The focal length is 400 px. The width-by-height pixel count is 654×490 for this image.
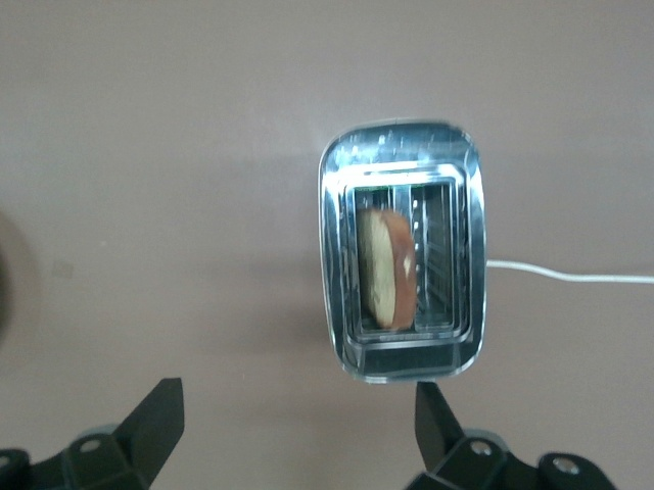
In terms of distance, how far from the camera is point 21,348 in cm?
58.4

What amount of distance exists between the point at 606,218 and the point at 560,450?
35.0 centimetres

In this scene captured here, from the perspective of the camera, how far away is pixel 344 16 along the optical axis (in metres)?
0.517

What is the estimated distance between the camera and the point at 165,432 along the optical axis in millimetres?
134

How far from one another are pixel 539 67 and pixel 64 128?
649 millimetres

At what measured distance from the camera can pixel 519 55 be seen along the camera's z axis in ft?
1.703

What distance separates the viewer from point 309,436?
59.4 centimetres

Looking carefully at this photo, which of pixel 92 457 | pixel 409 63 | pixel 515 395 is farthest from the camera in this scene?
pixel 515 395

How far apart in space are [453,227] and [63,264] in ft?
1.768

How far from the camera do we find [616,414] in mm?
578

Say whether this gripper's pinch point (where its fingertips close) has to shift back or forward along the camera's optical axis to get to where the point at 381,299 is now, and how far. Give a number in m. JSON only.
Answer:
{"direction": "forward", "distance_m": 0.199}

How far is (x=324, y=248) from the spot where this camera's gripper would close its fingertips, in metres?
0.223

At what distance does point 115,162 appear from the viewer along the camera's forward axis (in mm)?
547

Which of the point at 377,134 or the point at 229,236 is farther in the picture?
the point at 229,236

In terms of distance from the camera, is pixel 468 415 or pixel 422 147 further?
pixel 468 415

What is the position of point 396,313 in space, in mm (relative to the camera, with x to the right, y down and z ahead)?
(56, 56, 328)

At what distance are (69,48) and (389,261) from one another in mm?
529

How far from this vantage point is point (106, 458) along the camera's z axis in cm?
10.2

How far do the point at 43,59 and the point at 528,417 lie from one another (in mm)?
853

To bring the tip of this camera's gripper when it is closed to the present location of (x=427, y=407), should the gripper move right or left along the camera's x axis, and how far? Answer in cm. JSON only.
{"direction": "right", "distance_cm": 4.3}

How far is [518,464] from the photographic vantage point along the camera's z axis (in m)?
0.105

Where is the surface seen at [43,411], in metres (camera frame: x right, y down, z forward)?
(-0.436, 0.252, 0.596)

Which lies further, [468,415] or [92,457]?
[468,415]

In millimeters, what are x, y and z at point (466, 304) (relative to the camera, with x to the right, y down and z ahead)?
(133, 56, 383)

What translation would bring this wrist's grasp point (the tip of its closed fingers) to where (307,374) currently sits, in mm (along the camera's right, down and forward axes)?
(-22, 128, 417)

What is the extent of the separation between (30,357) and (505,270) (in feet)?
2.324

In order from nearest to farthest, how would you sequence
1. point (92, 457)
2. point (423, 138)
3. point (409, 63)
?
point (92, 457), point (423, 138), point (409, 63)
